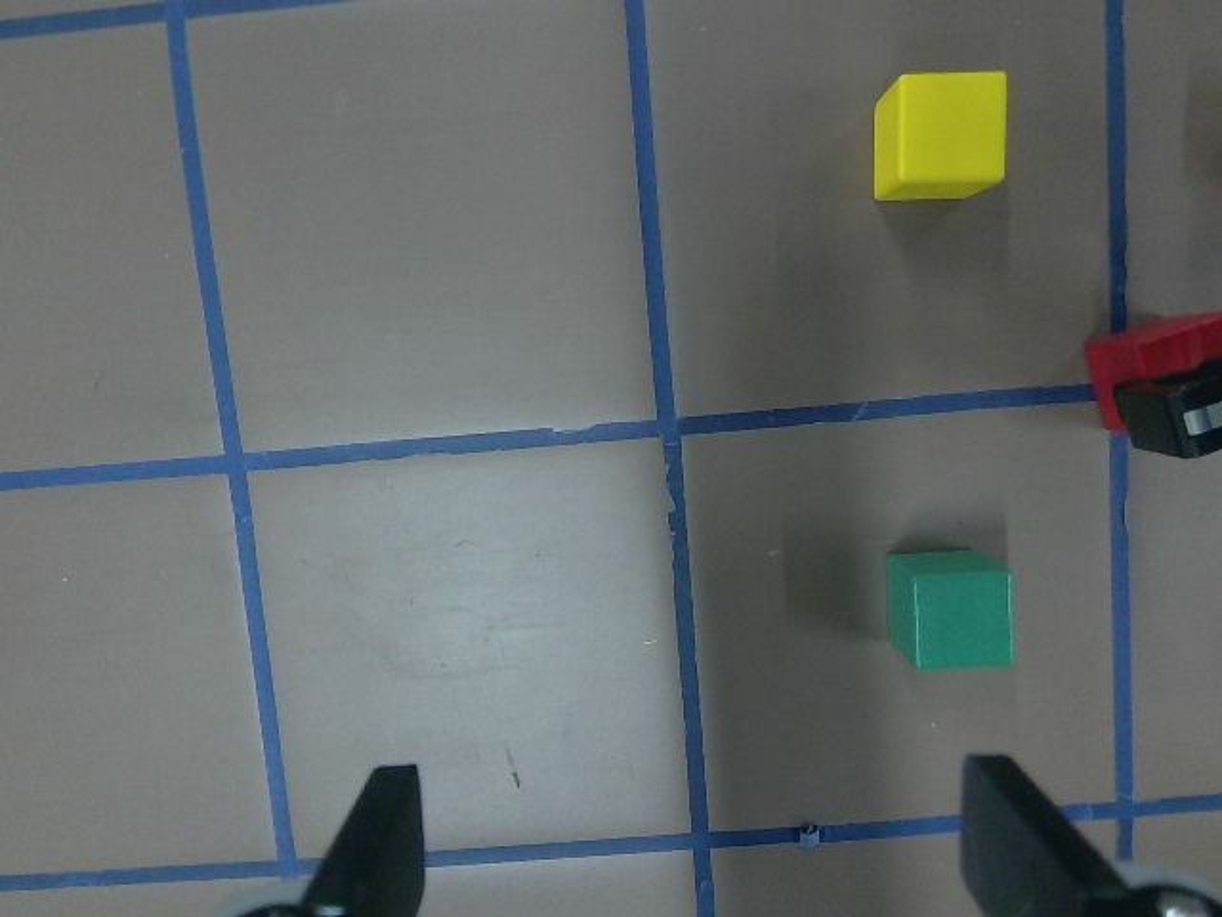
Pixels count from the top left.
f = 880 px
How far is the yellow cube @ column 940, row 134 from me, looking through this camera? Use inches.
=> Estimated at 16.3 inches.
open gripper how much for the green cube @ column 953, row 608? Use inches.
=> roughly 2.5 inches
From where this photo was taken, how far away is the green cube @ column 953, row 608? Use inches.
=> Around 17.5 inches.
